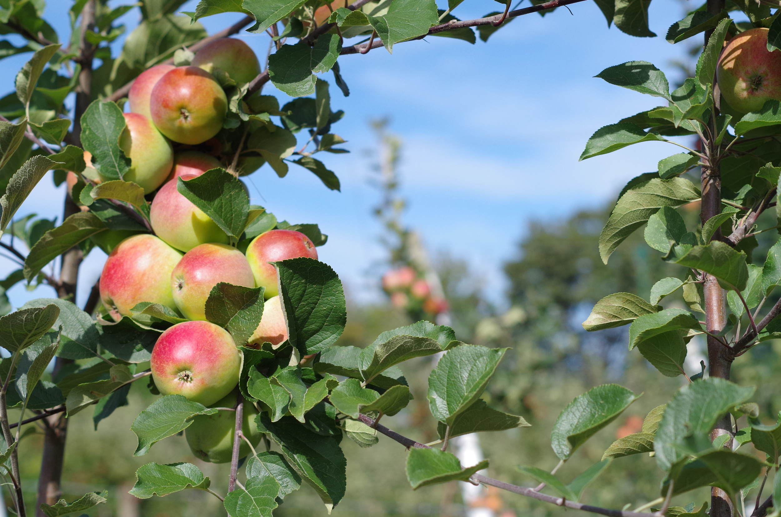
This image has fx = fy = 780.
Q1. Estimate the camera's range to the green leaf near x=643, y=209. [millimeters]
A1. Roughly 664 millimeters.

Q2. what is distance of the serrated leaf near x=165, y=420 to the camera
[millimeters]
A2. Its depth is about 569 millimeters.

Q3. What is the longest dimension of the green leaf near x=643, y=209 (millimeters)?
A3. Looks like 90 millimeters.

